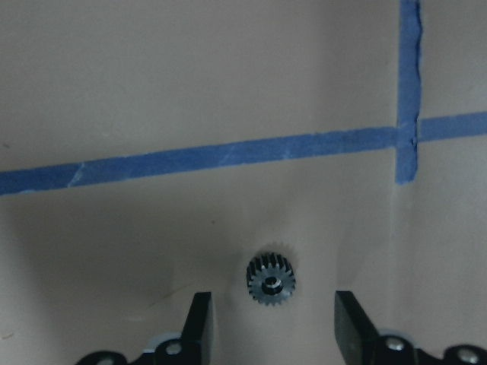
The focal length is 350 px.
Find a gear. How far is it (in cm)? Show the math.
Position in the image: (271, 281)
Edges: (263, 255), (277, 303)
Apparent size = sqrt((277 - 263)^2 + (303 - 255)^2) = 50 px
Real size: about 2.2 cm
Depth = focal length * real size / apparent size = 350 * 2.2 / 50 = 15.4 cm
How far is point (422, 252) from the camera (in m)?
0.167
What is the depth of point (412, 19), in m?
0.136
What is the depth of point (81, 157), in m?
0.144
